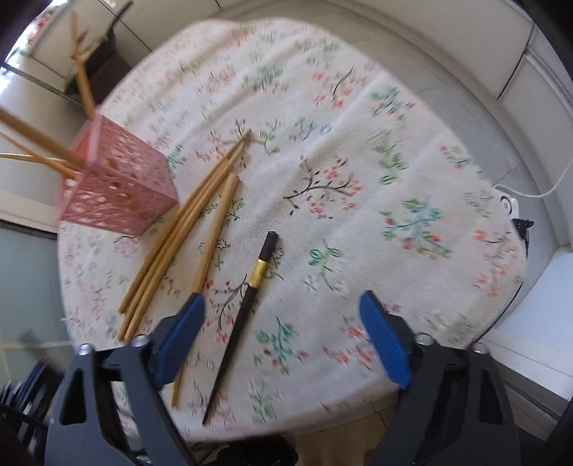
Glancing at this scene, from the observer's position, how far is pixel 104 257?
0.715 feet

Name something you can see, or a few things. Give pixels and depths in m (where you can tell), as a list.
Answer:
- power strip [512,208]
- floral tablecloth [358,151]: 0.154 m
- basket [118,186]: 0.133 m

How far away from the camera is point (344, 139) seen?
0.16 m

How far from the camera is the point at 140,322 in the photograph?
0.19 metres

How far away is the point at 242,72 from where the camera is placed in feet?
0.67

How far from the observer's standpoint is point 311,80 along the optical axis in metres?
0.18

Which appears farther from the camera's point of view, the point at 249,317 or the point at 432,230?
the point at 249,317

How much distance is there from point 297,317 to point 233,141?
0.16m

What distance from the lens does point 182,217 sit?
184 mm

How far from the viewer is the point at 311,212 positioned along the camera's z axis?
0.518ft

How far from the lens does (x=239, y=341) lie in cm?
15.5

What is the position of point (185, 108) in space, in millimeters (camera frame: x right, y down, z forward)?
(-119, -157, 218)

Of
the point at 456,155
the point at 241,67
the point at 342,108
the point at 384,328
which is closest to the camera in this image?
the point at 384,328

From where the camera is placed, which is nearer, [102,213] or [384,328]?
[384,328]

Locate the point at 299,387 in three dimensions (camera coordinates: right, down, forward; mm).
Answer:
(12, 111, 136)

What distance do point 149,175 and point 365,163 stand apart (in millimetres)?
182

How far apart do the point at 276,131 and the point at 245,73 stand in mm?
107

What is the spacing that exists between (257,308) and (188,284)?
0.07 m
